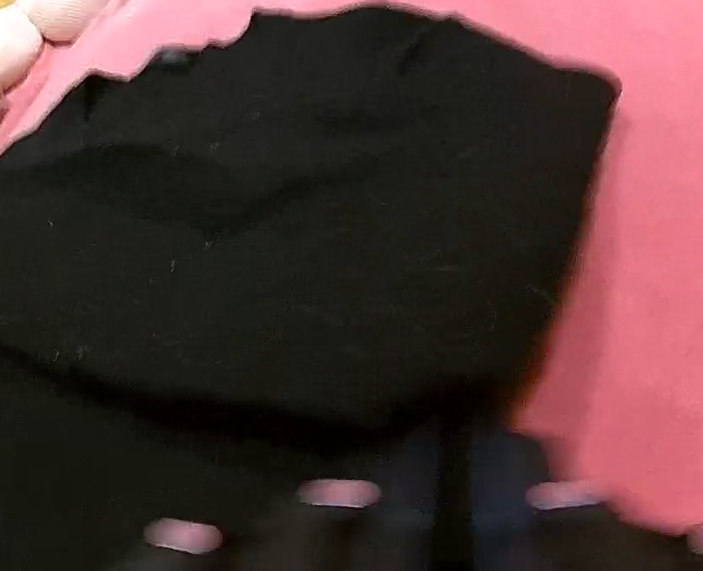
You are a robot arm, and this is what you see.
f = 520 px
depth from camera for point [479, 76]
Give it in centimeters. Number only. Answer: 17.8
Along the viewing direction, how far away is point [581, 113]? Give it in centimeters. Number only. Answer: 16.4
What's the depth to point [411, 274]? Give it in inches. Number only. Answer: 5.3
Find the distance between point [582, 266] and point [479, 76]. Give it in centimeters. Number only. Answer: 8.6
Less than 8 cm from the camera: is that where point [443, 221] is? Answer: No.
